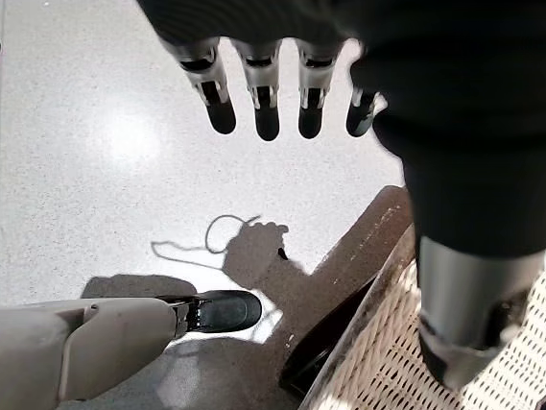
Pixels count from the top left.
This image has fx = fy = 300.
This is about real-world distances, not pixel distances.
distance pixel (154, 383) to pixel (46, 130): 493 mm
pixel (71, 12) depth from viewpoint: 635 mm
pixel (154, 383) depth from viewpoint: 488 mm
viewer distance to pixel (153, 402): 481 mm
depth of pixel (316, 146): 641 mm
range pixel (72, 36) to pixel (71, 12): 61 mm
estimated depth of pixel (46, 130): 564 mm
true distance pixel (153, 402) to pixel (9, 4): 812 mm
